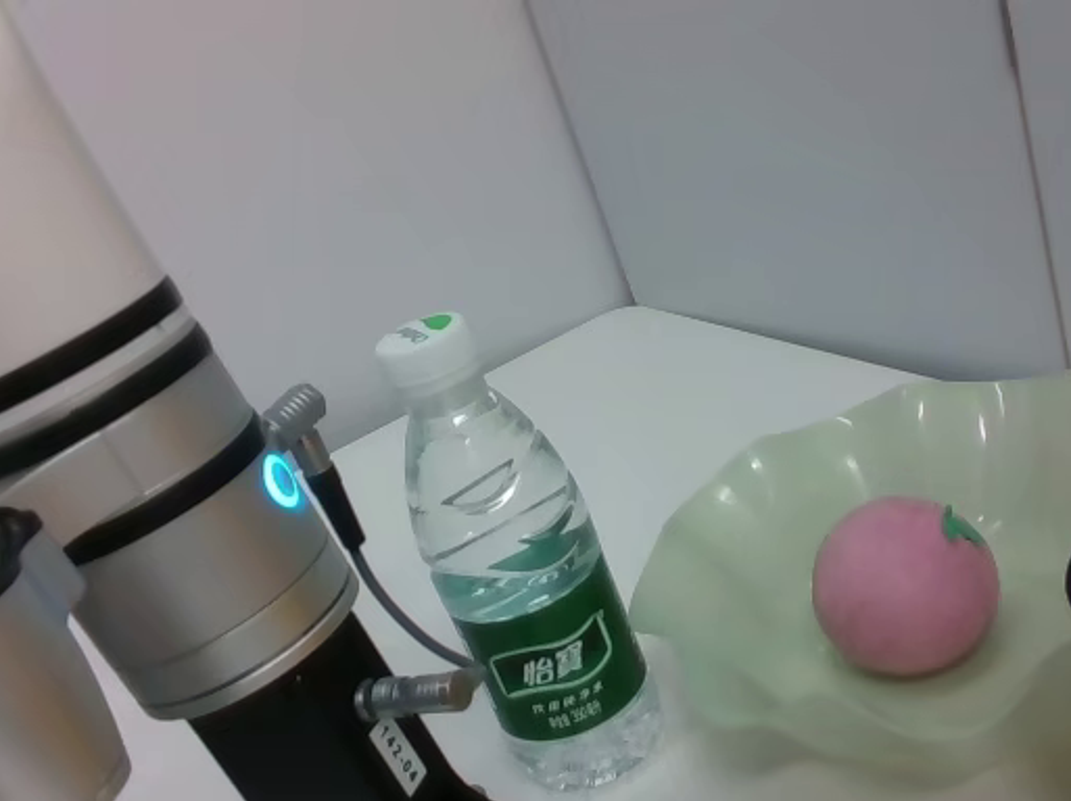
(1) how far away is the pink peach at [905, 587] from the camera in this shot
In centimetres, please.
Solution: roughly 42.8 cm
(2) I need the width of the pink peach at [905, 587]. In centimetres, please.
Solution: roughly 6.3 cm
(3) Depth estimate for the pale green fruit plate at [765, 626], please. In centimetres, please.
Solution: roughly 48.5 cm
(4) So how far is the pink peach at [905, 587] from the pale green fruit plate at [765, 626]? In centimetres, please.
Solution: roughly 7.3 cm
